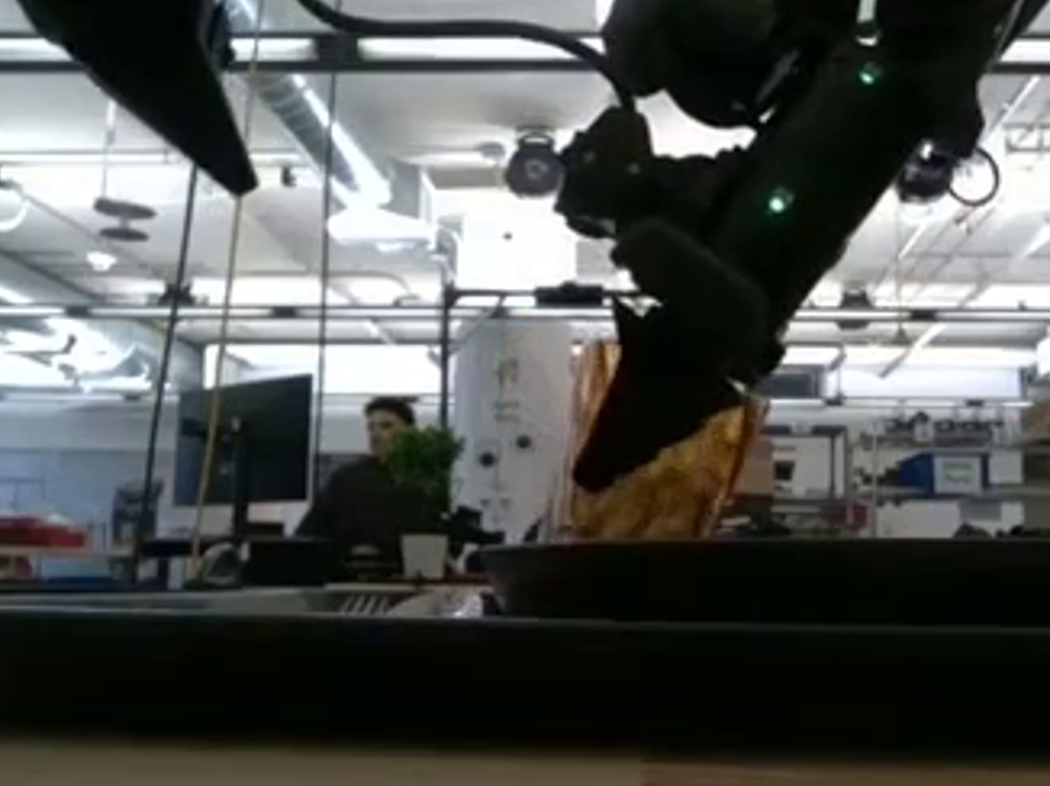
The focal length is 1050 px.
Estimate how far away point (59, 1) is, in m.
0.405
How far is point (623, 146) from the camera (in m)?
0.397
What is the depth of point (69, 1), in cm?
40.9
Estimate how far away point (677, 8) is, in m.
0.418
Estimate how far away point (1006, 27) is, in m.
0.428
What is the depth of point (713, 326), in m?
0.342
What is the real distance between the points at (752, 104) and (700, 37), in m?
0.035
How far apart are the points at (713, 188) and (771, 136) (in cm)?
3.1
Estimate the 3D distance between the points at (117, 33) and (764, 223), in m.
0.248
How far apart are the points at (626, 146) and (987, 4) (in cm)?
14.7
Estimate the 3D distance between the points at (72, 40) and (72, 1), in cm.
5.3
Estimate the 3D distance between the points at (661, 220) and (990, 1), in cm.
16.6
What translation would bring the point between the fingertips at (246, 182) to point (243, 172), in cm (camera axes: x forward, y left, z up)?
-0.6, -0.1, 0.2
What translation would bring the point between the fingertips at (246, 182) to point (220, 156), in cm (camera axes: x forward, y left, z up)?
-1.0, 0.6, 0.7
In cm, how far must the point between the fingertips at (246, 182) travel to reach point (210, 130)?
2.3
